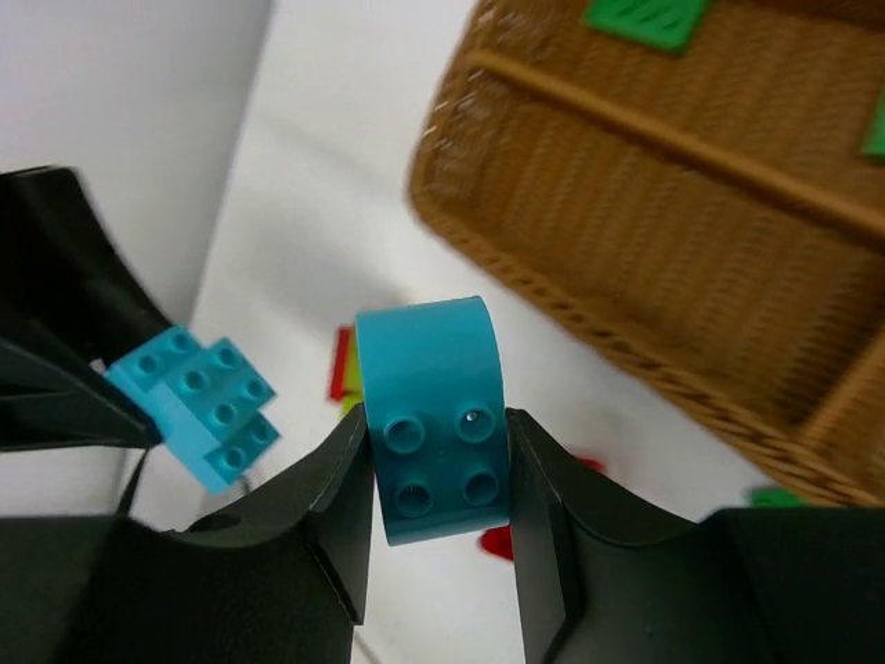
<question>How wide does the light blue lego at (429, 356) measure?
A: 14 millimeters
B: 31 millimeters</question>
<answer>B</answer>
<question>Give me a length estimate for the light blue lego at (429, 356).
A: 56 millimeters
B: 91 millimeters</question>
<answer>A</answer>
